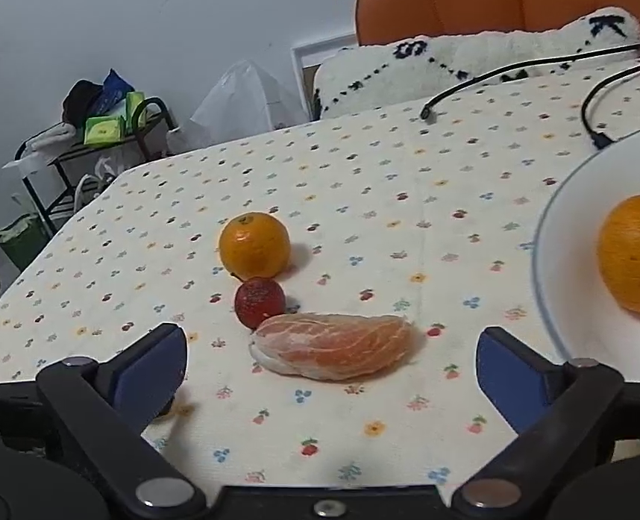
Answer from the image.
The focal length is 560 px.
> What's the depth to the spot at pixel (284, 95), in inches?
62
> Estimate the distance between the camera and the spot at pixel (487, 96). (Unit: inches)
16
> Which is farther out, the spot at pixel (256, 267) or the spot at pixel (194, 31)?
spot at pixel (194, 31)
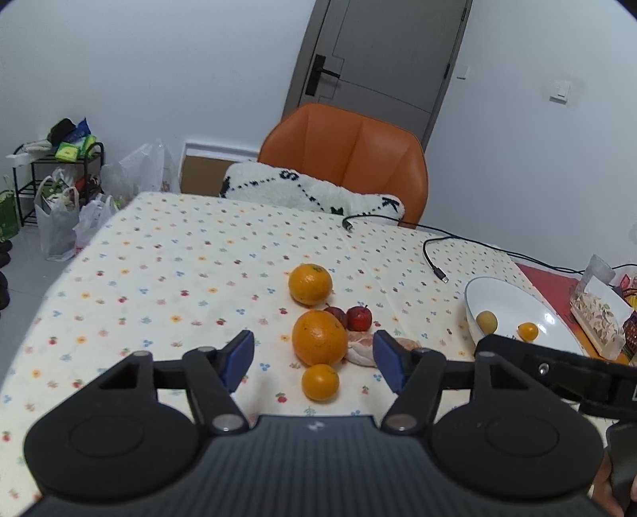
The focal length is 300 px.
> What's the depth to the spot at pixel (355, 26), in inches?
46
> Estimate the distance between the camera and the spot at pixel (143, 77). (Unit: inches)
44
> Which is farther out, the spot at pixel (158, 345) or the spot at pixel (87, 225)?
spot at pixel (87, 225)
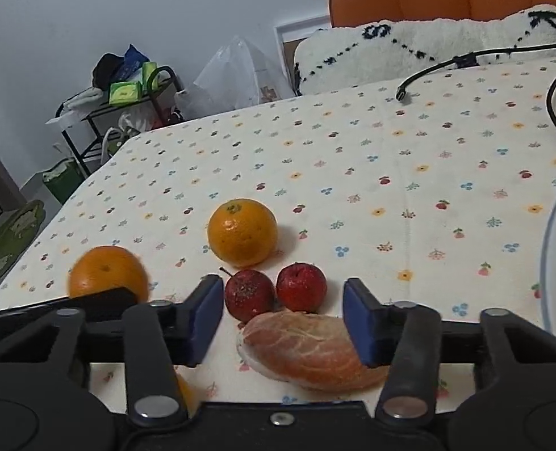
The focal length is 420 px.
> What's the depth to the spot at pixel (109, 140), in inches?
66
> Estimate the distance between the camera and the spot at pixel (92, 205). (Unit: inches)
14
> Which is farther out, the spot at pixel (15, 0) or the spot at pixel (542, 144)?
spot at pixel (15, 0)
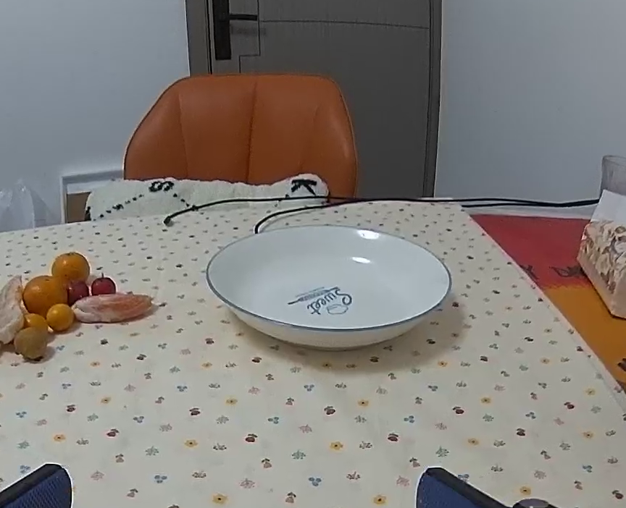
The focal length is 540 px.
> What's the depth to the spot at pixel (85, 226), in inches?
26
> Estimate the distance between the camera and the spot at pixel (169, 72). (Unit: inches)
69
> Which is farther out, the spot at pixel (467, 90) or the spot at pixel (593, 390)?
spot at pixel (467, 90)
